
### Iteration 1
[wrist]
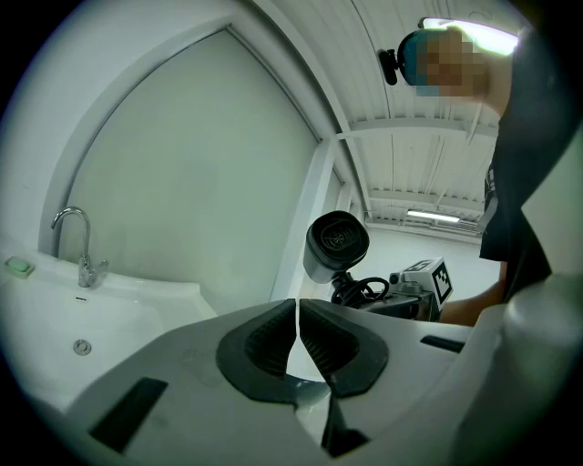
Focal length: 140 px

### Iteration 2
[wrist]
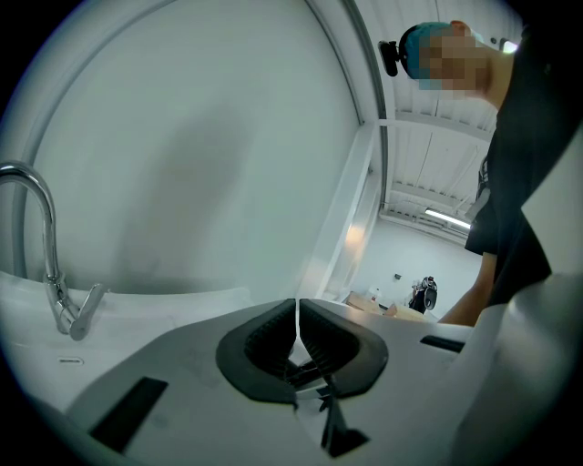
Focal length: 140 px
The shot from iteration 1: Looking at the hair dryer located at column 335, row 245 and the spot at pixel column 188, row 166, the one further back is the spot at pixel column 188, row 166.
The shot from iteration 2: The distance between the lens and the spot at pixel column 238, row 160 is 43.4 centimetres.
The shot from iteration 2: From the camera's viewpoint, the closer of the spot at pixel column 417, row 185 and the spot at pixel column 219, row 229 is the spot at pixel column 219, row 229.
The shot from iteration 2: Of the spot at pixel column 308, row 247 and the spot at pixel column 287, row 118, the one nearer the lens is the spot at pixel column 287, row 118.
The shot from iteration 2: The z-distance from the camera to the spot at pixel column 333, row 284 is 198.7 centimetres.
